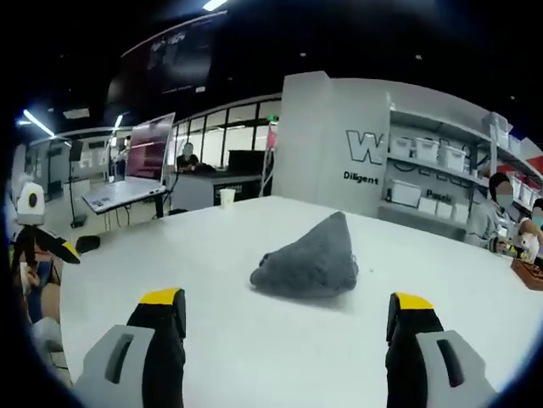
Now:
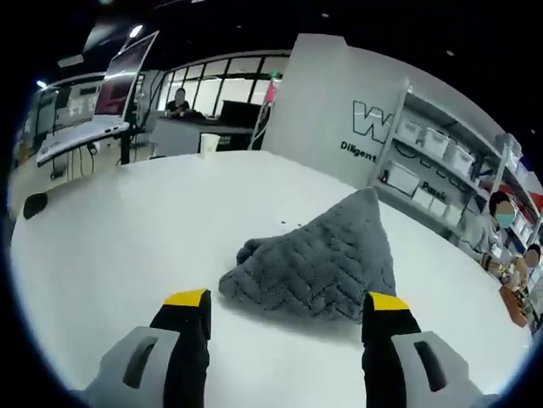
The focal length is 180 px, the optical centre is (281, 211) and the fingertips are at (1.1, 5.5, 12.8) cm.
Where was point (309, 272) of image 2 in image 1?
[297, 265]
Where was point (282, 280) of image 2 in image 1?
[284, 270]
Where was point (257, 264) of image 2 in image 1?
[269, 263]
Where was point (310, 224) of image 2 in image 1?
[299, 239]
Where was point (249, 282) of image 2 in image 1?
[266, 274]
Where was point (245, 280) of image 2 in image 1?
[263, 273]
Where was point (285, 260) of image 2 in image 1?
[285, 259]
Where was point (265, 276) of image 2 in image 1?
[275, 270]
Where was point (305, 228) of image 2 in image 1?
[296, 241]
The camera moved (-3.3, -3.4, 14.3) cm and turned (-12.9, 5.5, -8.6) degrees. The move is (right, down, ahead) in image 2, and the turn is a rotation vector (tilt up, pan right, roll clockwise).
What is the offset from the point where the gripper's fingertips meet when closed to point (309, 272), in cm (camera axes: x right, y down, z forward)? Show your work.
Match in image 1: (297, 265)
Lens distortion: small
Without the rotation = (297, 265) rotated by (12.9, -5.5, 8.6) degrees = (274, 223)
Parallax in y = 223 - 272 = -49 px
Pixels from centre = 223 - 211 = 12 px
Depth = (focal length * move down - pixels from centre * move ahead) / parallax = (180 * (-3.4) - 12 * 14.3) / (-49) = (-612 - 171.6) / (-49) = -783.6 / (-49) = 16.0 cm
Right of the camera: about 2.6 cm
Down from the camera: about 5.7 cm
From the fingertips = (right, down, depth) - fingertips = (2.6, 5.7, 16.0) - (1.1, 5.5, 12.8) = (1.5, 0.2, 3.2) cm
Between the fingers? no
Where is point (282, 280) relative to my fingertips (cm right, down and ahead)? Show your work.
Match in image 1: (284, 270)
Lens distortion: small
Without the rotation = (284, 270) rotated by (12.9, -5.5, 8.6) degrees = (261, 226)
Parallax in y = 226 - 280 = -54 px
Pixels from centre = 226 - 211 = 15 px
Depth = (focal length * move down - pixels from centre * move ahead) / parallax = (180 * (-3.4) - 15 * 14.3) / (-54) = (-612 - 214.5) / (-54) = -826.5 / (-54) = 15.3 cm
Right of the camera: about 0.1 cm
Down from the camera: about 6.1 cm
From the fingertips = (right, down, depth) - fingertips = (0.1, 6.1, 15.3) - (1.1, 5.5, 12.8) = (-1.0, 0.6, 2.5) cm
Between the fingers? no
